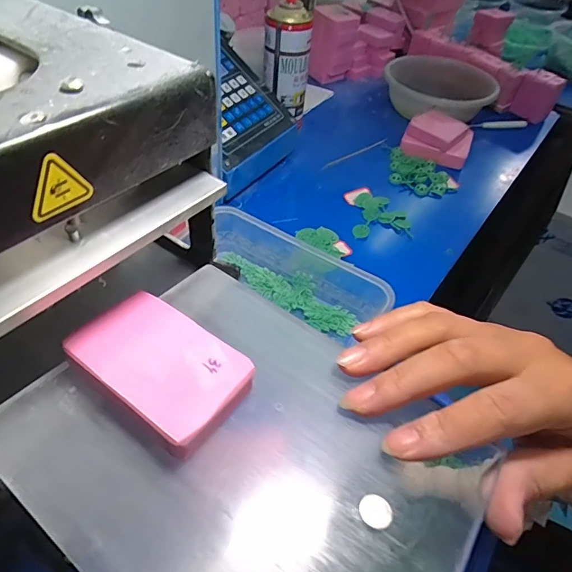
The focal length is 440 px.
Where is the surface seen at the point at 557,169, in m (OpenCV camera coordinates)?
(0.605, -0.260, 0.979)

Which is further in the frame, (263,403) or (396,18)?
(396,18)

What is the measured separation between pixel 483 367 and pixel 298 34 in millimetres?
541

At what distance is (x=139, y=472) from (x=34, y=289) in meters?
0.08

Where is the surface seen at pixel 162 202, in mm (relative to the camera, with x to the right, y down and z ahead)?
(-53, -36, 186)

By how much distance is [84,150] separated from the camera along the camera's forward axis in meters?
0.14

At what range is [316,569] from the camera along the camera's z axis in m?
0.14

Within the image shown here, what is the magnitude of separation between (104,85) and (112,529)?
15.1 cm

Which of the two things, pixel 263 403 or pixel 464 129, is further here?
pixel 464 129

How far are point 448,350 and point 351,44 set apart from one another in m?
0.77

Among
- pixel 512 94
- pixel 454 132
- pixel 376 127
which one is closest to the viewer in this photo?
pixel 454 132

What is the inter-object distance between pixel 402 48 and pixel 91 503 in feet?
3.10

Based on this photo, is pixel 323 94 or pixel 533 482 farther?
pixel 323 94

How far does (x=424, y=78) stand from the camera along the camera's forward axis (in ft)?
2.63

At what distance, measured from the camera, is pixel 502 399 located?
0.17m

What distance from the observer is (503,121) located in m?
0.74

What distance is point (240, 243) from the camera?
478mm

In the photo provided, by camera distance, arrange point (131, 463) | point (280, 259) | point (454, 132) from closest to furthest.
point (131, 463) → point (280, 259) → point (454, 132)

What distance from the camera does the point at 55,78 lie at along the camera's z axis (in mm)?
149

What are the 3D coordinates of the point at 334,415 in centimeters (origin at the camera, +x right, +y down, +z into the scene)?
(2.1, 5.5, 18.7)

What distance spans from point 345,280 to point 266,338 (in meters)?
0.23

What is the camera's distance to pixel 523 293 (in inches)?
38.68

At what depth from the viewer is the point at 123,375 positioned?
0.17 meters
